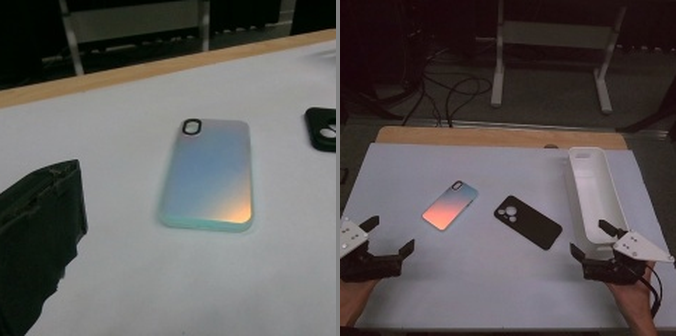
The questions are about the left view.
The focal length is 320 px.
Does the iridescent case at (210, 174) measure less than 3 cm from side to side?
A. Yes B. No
B.
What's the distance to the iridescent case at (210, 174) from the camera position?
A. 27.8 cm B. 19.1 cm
A.
